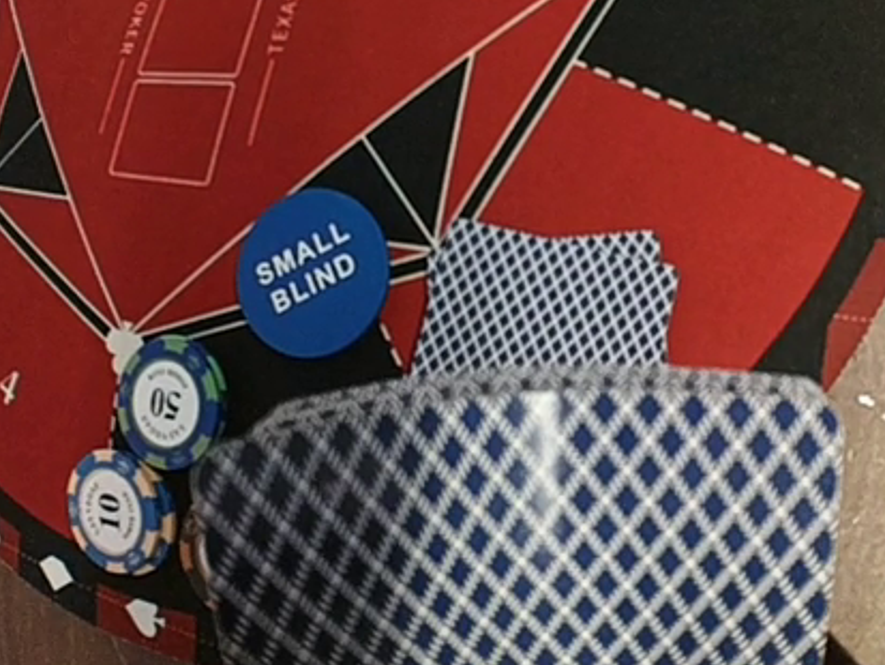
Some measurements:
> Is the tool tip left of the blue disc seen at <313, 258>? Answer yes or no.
no
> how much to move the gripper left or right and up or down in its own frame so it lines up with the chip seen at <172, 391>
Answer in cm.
Move the gripper 11.5 centimeters to the left and 3.2 centimeters down.
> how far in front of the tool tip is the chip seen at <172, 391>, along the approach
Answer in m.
0.092 meters ahead.
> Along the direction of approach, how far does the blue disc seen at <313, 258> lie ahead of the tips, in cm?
Estimated 11.4 centimeters.
